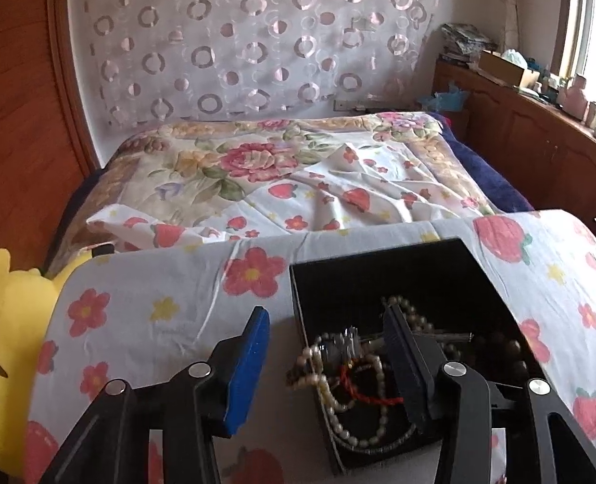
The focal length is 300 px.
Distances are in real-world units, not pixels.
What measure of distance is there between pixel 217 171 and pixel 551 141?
146.9 cm

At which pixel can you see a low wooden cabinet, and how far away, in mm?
(545,142), 999 mm

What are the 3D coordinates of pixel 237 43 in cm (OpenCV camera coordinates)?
(-39.8, -120.1, 148.8)

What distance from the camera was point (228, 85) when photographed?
5.475ft

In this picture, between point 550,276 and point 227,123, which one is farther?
point 227,123

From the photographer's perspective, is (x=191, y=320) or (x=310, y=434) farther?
(x=191, y=320)

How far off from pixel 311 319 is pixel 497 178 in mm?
995

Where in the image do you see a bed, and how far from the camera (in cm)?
[280,171], 90.2 cm

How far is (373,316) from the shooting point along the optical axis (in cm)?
21.2

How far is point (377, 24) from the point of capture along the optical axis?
147.1cm

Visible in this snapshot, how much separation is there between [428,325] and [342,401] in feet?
0.27

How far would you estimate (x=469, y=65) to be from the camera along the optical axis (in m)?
1.42

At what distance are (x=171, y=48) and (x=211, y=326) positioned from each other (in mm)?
1878

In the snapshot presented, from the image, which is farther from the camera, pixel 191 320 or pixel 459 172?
pixel 459 172

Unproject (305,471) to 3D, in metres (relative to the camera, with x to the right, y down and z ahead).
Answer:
(0.001, 0.139, 0.140)

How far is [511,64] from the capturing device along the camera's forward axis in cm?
108.6

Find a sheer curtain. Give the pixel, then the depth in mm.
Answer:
[250,32], 1453 mm

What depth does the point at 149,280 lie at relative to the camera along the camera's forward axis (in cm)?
25.3

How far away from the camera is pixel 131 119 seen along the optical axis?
5.448ft

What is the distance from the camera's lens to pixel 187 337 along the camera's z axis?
211 mm
